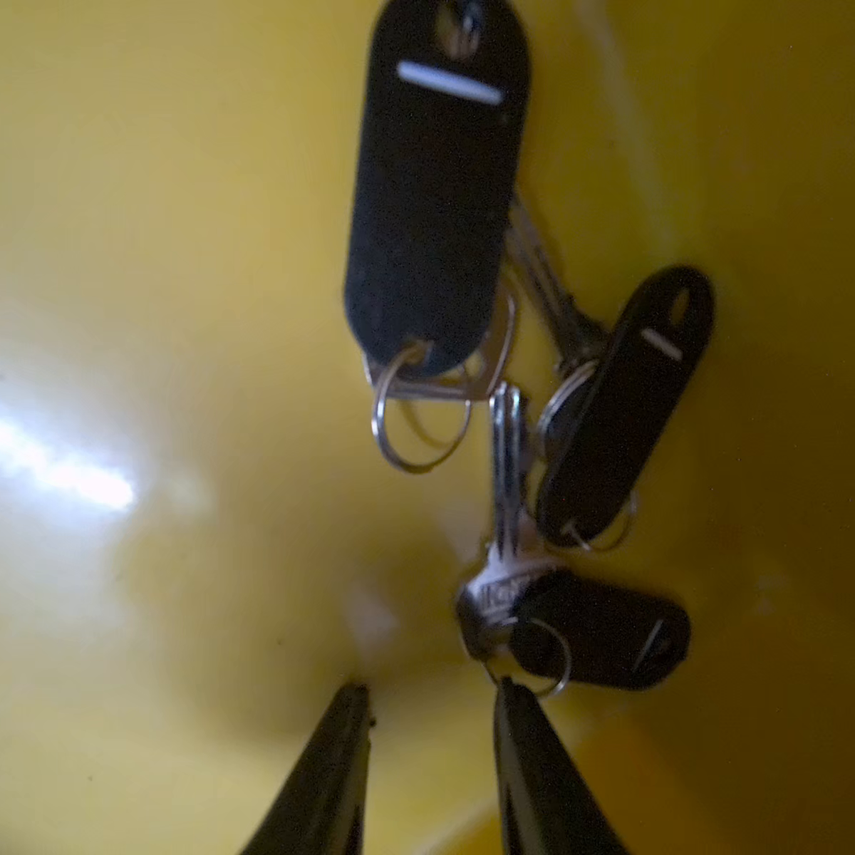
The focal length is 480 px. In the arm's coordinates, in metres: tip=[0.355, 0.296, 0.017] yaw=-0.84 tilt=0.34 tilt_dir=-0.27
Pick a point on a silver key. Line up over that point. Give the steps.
Silver key: pixel (519, 559)
Where the gripper would land: (427, 686)
Gap right in the picture ~ 0.018 m
Gap up in the picture ~ 0.026 m
Picture right, in the arm's axes = (cos(yaw), sin(yaw)) = (cos(-0.84), sin(-0.84)) = (0.667, -0.745)
Picture up, in the arm's axes = (-sin(yaw), cos(yaw)) = (0.745, 0.667)
Move = gap right * picture right + gap up * picture up = 0.018 * (0.667, -0.745) + 0.026 * (0.745, 0.667) = (0.031, 0.004) m
Goal = tip + move = (0.355, 0.296) + (0.031, 0.004) = (0.386, 0.300) m
Length of the move = sqrt(0.031**2 + 0.004**2) = 0.031 m
Lined up before the move (within 0.02 m)? 0.031 >= 0.02, so no
